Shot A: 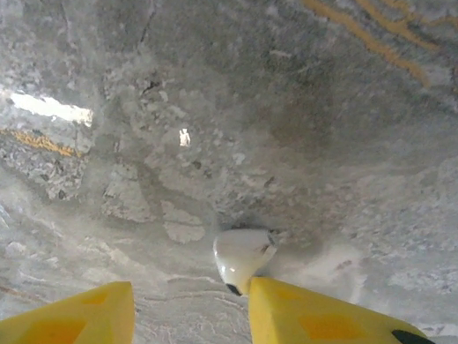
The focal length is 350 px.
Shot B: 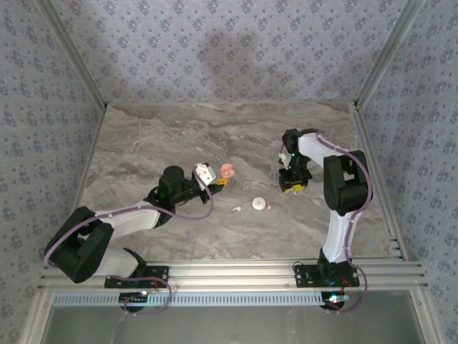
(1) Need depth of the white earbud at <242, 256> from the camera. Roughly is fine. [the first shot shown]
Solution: 9 centimeters
